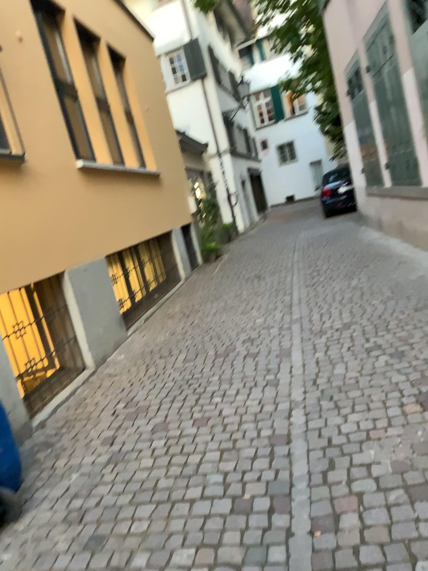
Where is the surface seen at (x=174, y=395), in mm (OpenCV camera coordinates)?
(-294, 869, 3582)

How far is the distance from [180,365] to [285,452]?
1816 millimetres

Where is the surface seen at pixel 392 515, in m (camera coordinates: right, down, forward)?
(0.71, 0.94, 1.90)

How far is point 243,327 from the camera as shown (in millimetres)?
4957

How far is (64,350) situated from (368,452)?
3039 millimetres

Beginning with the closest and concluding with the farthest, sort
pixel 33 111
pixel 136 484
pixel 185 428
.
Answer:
pixel 136 484
pixel 185 428
pixel 33 111

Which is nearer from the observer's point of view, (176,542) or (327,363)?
(176,542)

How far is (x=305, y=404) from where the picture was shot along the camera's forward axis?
301cm

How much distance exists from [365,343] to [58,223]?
2.96 m

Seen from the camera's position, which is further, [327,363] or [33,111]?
[33,111]

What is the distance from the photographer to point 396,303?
4.55 meters

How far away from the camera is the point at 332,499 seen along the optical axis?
207 cm

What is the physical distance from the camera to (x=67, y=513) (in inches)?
94.0

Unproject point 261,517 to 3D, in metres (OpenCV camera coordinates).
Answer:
(0.21, 1.04, 2.07)

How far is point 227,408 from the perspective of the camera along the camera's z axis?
3180mm

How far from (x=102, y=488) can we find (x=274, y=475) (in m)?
0.92

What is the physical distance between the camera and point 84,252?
489 centimetres

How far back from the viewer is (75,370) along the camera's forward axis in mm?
4543

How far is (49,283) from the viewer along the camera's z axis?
14.2ft

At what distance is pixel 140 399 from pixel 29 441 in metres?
0.82

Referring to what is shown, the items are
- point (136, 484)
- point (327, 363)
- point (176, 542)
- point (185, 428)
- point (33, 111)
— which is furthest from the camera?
point (33, 111)

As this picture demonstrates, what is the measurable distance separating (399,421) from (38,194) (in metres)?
3.47
